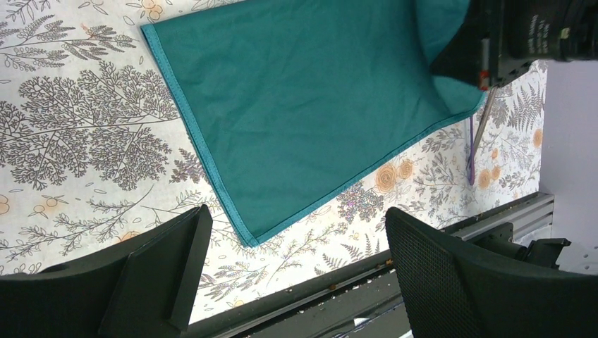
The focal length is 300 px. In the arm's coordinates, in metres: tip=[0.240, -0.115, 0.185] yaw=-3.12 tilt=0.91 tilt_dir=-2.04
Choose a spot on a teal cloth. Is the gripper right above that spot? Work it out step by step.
Teal cloth: at (308, 93)
Going straight down, the gripper lands at: (205, 176)
Gap right in the image ≈ 0.117 m
Gap up in the image ≈ 0.088 m
Image right, in the arm's axes = (cos(yaw), sin(yaw)) = (cos(-3.12), sin(-3.12)) = (-1.000, -0.022)
Image up, in the arm's axes = (-sin(yaw), cos(yaw)) = (0.022, -1.000)
Move = gap right · image right + gap up · image up = 0.117 · (-1.000, -0.022) + 0.088 · (0.022, -1.000) = (-0.115, -0.091) m
Target = tip + move = (0.240, -0.115) + (-0.115, -0.091) = (0.125, -0.206) m
Length of the move = √((-0.115)² + (-0.091)²) = 0.147 m
Lined up (within 0.02 m)? 0.147 ≥ 0.02, so no
